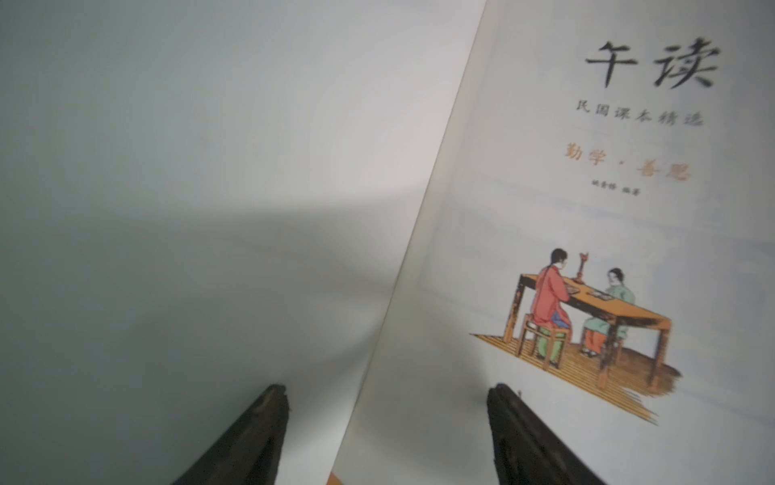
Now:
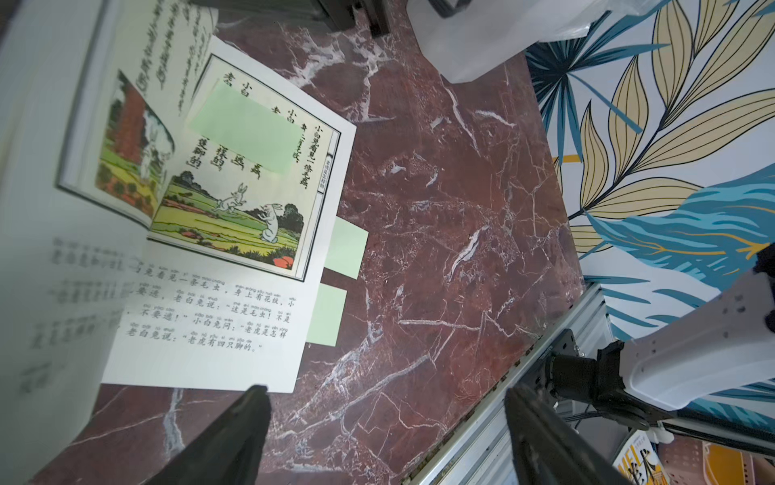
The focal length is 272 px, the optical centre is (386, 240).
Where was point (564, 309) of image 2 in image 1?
out of view
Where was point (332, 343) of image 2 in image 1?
out of view
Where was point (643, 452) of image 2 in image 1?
out of view
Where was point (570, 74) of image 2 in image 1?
out of view
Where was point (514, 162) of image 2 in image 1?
out of view
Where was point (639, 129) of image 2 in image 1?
out of view
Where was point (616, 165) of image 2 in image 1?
out of view
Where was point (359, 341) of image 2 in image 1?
out of view
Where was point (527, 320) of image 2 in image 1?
out of view
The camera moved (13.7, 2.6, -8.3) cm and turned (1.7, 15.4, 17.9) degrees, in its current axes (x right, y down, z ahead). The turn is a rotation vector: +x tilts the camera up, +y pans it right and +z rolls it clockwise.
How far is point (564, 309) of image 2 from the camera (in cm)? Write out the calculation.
In image 1: out of view, so can't triangulate
Depth: about 54.0 cm
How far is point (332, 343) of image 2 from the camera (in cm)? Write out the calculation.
In image 1: out of view, so can't triangulate
Depth: about 26.2 cm
